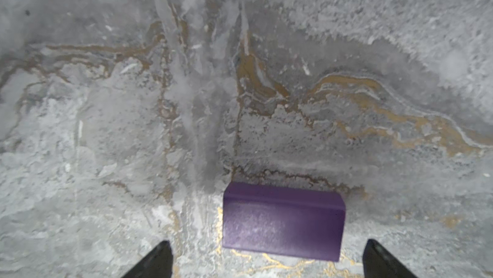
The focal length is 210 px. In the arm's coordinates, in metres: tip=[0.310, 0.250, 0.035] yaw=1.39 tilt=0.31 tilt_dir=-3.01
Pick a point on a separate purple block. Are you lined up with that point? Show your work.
Separate purple block: at (283, 221)
Going straight down, the gripper lands at: (273, 239)
Gap right in the picture ≈ 0.005 m
Gap up in the picture ≈ 0.009 m
Picture right, in the arm's axes = (cos(yaw), sin(yaw)) = (cos(1.39), sin(1.39)) = (0.180, 0.984)
Picture up, in the arm's axes = (-sin(yaw), cos(yaw)) = (-0.984, 0.180)
Move = gap right × picture right + gap up × picture up = 0.005 × (0.180, 0.984) + 0.009 × (-0.984, 0.180) = (-0.008, 0.007) m
Goal = tip + move = (0.310, 0.250) + (-0.008, 0.007) = (0.302, 0.257) m
Length of the move = √((-0.008)² + 0.007²) = 0.011 m
Lined up (within 0.02 m)? 0.011 < 0.02, so yes
